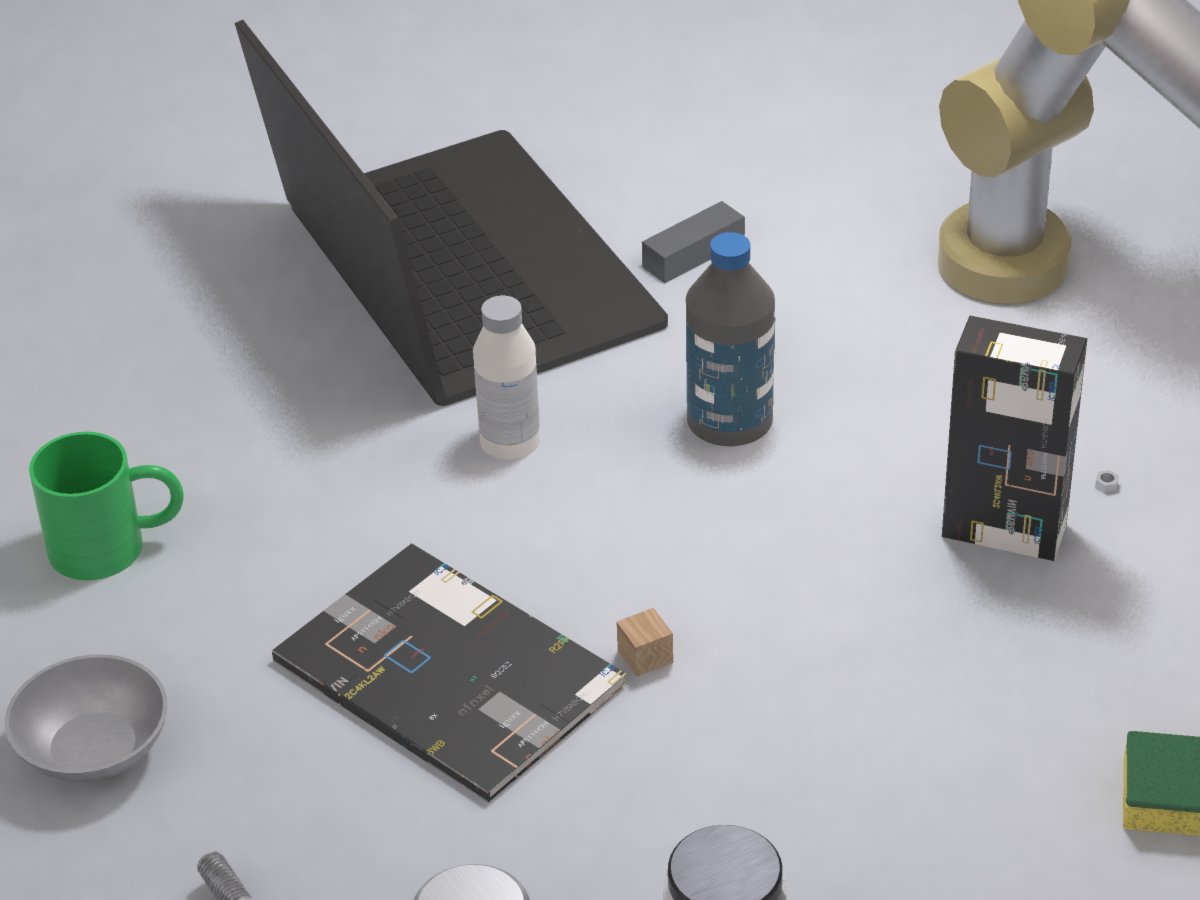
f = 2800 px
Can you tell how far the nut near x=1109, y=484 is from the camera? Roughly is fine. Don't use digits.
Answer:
Seven feet
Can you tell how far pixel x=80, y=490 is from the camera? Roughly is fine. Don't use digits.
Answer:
Seven feet
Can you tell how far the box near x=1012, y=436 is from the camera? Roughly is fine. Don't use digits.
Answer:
Seven feet
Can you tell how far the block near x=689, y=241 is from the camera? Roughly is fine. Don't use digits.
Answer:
Eight feet
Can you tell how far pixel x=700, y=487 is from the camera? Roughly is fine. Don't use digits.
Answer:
Seven feet
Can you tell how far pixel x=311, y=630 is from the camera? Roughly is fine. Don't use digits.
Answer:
Seven feet
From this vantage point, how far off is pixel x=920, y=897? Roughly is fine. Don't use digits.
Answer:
Six feet
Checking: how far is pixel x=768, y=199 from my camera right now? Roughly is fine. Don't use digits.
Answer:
Eight feet
